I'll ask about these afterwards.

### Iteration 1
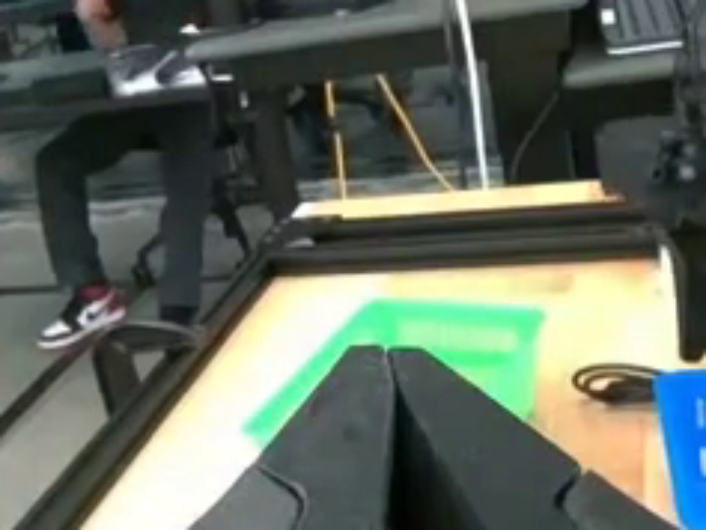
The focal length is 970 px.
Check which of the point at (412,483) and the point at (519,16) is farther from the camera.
point at (519,16)

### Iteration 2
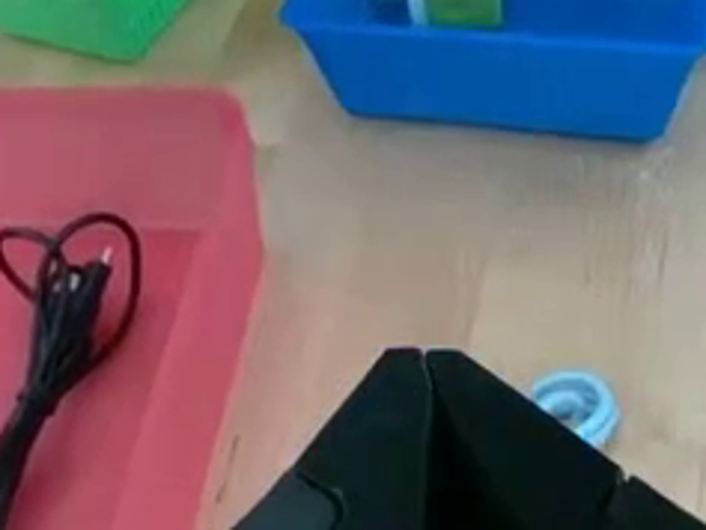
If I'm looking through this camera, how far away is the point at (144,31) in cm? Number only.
43.6
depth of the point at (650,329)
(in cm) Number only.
31.8
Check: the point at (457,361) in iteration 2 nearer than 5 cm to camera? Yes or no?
No.

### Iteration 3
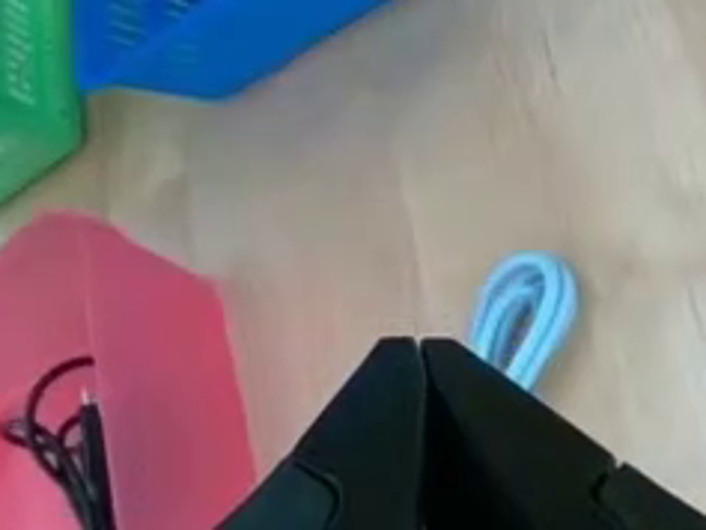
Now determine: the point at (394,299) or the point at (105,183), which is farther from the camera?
point at (105,183)

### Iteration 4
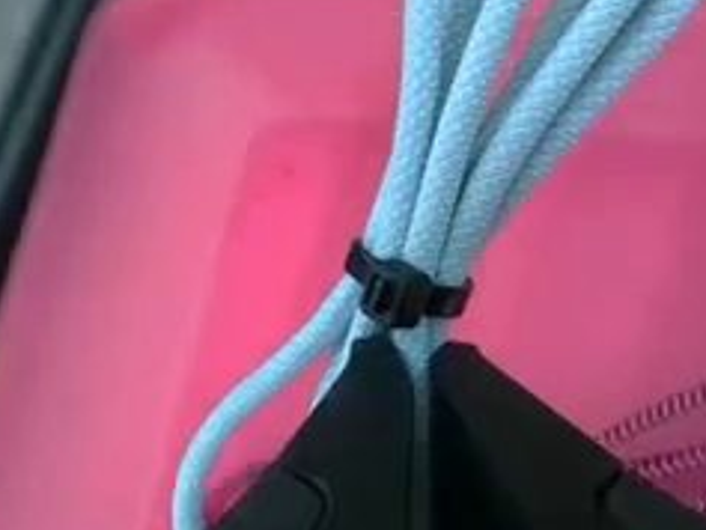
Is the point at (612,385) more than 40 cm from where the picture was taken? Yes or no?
No.
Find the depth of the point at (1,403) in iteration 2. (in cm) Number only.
33.6
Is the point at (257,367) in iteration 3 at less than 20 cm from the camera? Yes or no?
No.
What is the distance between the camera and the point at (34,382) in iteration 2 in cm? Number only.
31.2
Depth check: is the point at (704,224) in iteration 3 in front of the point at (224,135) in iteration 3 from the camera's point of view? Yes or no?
Yes.
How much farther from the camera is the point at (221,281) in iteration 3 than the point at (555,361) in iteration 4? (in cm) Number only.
10.8
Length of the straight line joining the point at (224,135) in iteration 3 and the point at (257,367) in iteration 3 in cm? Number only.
9.3
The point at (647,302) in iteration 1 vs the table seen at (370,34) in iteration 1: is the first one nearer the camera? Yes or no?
Yes.
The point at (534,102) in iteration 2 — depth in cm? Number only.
35.9
